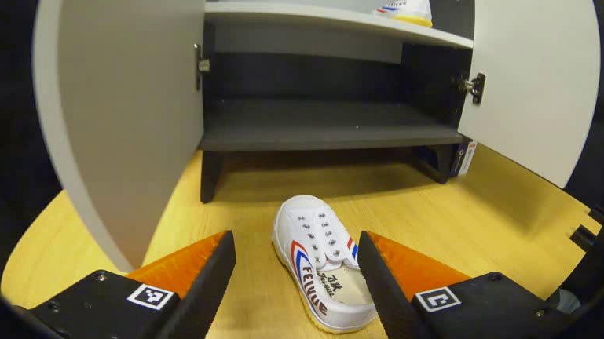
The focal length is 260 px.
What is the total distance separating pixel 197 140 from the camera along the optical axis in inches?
11.30

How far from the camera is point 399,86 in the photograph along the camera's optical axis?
0.61m

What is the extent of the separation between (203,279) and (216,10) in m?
0.33

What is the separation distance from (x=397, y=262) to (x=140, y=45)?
20.3 cm

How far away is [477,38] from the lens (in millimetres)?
317

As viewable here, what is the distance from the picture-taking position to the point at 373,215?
0.38 m

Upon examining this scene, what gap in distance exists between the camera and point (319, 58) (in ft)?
1.77

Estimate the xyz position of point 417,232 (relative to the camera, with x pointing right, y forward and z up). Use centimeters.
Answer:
(17.4, 34.6, -11.7)

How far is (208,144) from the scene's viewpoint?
30.8 centimetres

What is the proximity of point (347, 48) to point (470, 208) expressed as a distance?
0.50 meters

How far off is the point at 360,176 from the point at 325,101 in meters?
0.21

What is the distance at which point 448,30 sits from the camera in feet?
1.29

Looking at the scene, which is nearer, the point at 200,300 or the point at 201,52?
the point at 200,300

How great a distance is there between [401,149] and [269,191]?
1.239 ft

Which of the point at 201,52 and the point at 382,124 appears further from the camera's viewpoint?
the point at 382,124

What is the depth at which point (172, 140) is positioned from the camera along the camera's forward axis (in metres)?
0.20

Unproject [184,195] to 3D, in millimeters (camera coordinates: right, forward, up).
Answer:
(-196, 388, -55)

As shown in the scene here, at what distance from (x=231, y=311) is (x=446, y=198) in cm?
41.5

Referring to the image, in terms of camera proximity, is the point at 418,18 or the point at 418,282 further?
the point at 418,18

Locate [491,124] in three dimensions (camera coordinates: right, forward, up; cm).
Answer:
(33.0, 33.9, 7.1)

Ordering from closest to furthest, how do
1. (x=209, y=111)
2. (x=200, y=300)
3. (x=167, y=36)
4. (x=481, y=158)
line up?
(x=200, y=300), (x=167, y=36), (x=209, y=111), (x=481, y=158)

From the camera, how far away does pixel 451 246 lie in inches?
12.38

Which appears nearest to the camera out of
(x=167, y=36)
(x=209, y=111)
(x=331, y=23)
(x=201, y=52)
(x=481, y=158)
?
(x=167, y=36)
